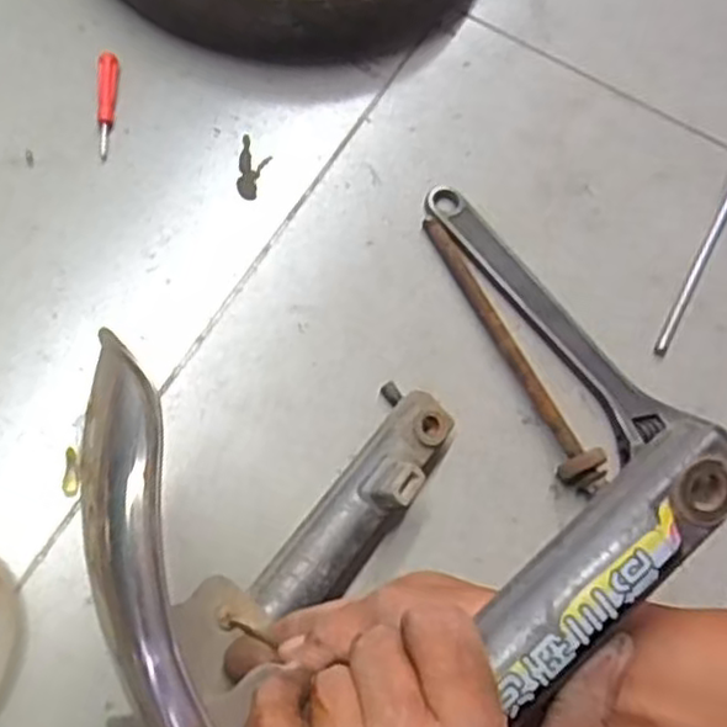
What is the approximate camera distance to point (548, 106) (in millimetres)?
701

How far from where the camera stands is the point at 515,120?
688mm

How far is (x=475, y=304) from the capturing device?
24.42 inches

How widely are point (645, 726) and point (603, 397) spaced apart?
287mm

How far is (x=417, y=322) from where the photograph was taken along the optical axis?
1.987ft

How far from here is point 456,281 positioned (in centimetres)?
62.7

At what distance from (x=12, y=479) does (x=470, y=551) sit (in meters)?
0.31

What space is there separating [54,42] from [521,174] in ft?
1.34

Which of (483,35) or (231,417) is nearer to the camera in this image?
(231,417)

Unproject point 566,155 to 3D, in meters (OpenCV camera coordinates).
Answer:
(0.164, -0.172, 0.687)

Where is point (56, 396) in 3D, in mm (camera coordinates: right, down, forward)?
(-215, 23, 550)

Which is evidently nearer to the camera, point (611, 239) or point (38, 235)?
point (38, 235)

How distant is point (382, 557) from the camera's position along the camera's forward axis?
0.55m

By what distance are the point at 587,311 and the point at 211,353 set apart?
281mm

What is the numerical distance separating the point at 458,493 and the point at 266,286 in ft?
0.66

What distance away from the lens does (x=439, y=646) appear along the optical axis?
0.964 feet

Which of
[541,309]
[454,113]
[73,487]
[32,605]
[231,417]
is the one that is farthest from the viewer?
[454,113]

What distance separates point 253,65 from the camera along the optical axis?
0.68 meters

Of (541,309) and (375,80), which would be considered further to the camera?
(375,80)

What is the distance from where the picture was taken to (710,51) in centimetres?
75.6

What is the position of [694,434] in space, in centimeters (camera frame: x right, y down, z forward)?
(12.3, 2.6, 33.1)

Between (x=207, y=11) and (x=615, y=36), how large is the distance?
364mm

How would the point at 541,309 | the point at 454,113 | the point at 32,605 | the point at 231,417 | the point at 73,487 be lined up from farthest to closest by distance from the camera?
the point at 454,113
the point at 541,309
the point at 231,417
the point at 32,605
the point at 73,487
